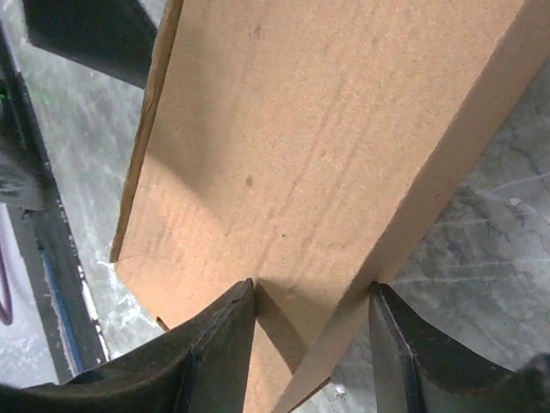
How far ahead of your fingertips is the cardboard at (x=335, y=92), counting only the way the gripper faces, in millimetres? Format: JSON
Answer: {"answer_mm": 24}
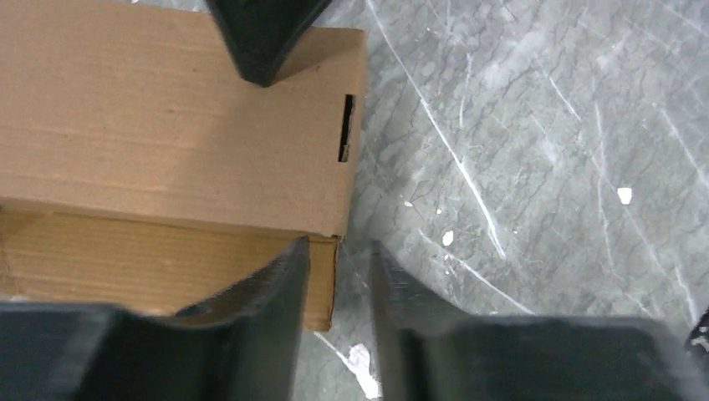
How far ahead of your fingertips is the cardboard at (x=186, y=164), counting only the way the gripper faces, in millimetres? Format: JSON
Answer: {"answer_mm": 23}
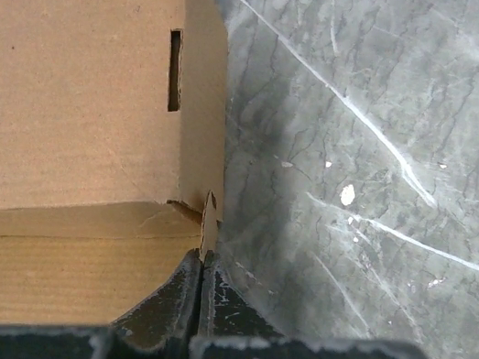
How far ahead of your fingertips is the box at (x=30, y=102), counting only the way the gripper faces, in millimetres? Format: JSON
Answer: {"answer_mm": 41}
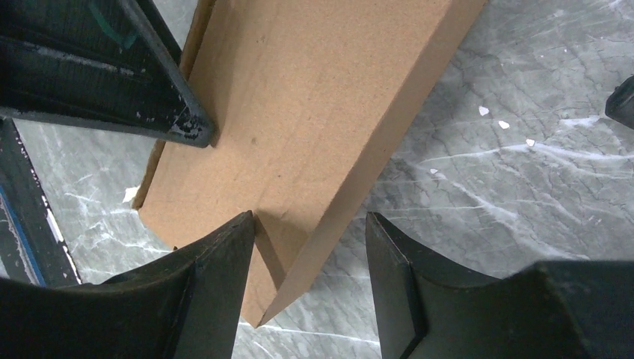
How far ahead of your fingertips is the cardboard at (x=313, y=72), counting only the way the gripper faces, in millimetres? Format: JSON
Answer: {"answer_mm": 31}
